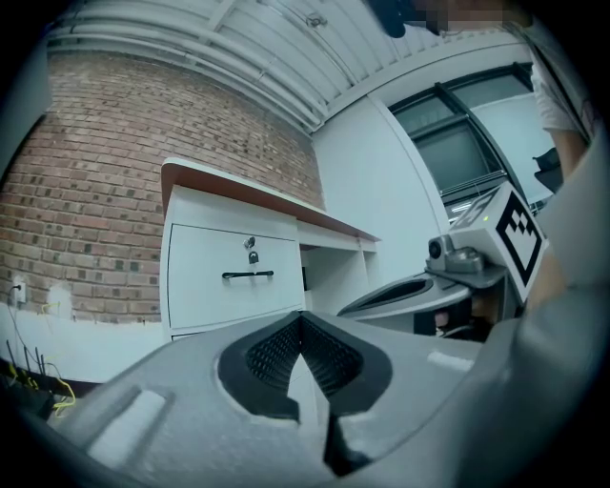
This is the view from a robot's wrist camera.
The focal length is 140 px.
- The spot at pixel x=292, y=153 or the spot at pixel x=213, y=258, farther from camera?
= spot at pixel x=292, y=153
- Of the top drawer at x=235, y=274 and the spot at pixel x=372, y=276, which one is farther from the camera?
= spot at pixel x=372, y=276
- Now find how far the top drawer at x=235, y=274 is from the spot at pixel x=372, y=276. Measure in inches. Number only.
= 38.9
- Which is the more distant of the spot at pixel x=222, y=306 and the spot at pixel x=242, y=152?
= spot at pixel x=242, y=152
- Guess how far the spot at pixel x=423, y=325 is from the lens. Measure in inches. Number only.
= 2.7
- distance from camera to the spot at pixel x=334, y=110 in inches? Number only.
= 63.0
